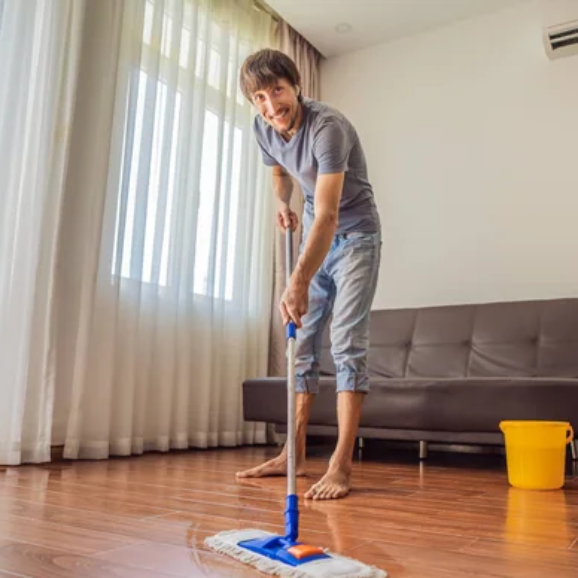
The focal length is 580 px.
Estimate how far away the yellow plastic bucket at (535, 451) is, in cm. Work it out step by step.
Opposite edges: (500, 431), (573, 431)
Actual span ≈ 22.9 cm
Apparent span = 573 − 500 = 73 px
Distance from the camera = focal length × actual span ÷ apparent span = 580 × 22.9 ÷ 73 = 181.9 cm
